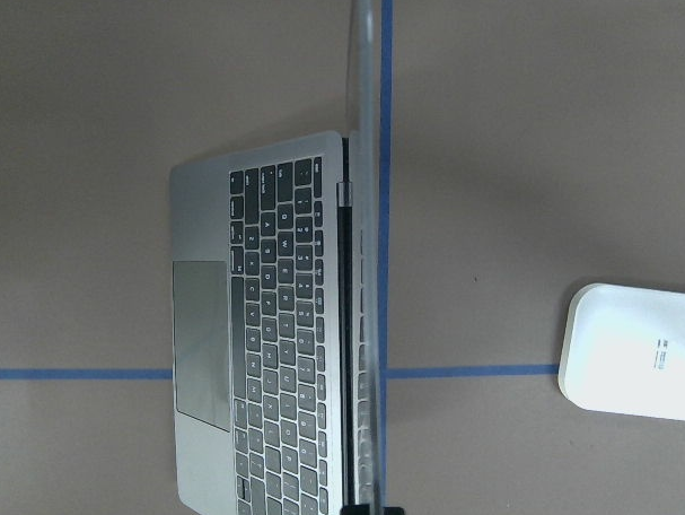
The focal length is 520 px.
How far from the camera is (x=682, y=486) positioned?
51.3 centimetres

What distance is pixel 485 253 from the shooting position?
0.492m

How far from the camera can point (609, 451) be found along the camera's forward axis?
20.03 inches

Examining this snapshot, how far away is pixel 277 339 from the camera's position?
0.404 metres

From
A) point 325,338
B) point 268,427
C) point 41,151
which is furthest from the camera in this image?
point 41,151

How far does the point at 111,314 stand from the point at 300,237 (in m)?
0.218

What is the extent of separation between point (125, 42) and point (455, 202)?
0.332 m

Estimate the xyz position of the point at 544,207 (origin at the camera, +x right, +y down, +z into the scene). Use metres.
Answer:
(0.188, -0.047, 0.491)

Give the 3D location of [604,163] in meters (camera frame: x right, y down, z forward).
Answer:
(0.244, -0.088, 0.491)

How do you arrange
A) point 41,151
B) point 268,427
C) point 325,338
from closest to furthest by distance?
point 325,338 → point 268,427 → point 41,151

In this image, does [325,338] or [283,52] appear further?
[283,52]

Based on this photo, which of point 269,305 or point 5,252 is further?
point 5,252

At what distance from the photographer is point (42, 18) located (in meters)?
0.463

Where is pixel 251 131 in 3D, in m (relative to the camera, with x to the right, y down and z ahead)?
(-0.083, -0.115, 0.477)

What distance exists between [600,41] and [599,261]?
0.667 feet

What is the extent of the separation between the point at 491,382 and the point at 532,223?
0.155m

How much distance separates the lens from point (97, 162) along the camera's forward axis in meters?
0.474

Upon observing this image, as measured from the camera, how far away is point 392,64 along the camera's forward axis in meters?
0.478

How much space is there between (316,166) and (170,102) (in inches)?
7.15

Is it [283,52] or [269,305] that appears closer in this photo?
[269,305]

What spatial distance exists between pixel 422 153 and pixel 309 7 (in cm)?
16.6

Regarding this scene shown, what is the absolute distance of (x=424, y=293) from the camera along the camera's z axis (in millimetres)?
489

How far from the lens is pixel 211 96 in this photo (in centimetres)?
47.4
